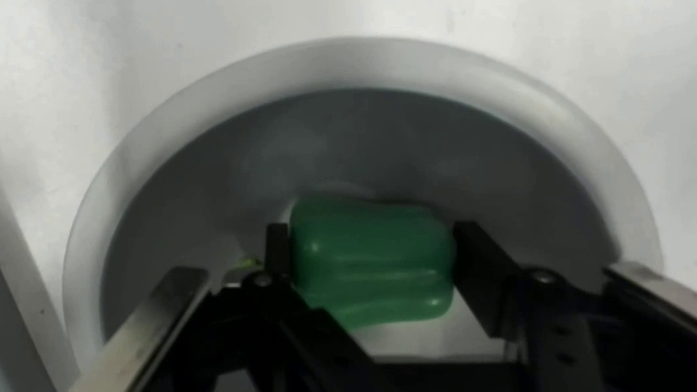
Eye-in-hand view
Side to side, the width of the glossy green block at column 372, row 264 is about four centimetres.
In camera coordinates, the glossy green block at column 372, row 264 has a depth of thirteen centimetres.
